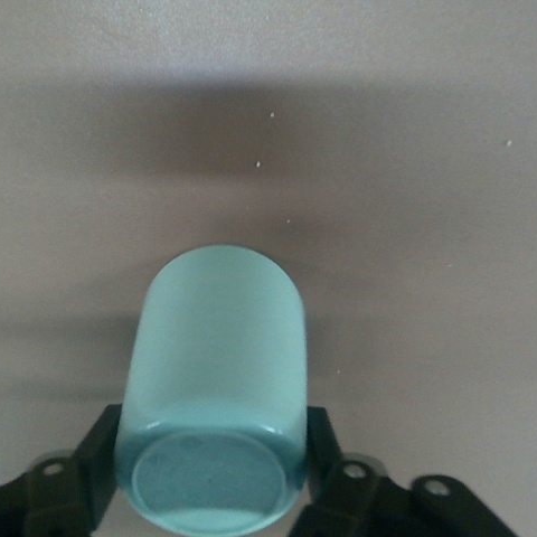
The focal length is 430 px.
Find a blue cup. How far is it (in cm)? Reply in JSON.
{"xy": [214, 425], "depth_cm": 11.7}
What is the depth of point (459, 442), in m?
0.227
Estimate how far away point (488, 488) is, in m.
0.242
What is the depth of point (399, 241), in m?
0.177
